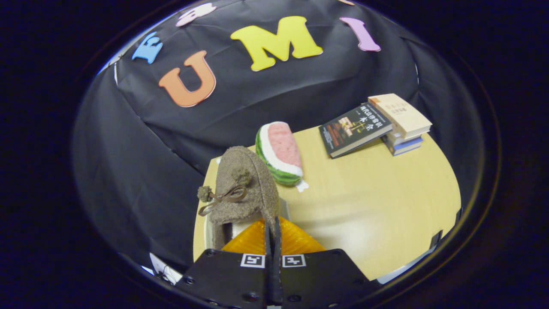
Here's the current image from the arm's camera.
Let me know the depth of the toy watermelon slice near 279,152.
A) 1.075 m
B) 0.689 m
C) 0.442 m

C

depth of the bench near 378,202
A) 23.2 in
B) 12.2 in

B

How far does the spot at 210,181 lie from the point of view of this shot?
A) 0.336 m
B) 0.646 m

B

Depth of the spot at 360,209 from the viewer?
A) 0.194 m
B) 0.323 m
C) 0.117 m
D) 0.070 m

B

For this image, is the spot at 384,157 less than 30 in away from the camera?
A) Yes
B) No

A

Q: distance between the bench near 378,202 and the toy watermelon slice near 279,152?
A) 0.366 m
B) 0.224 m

A

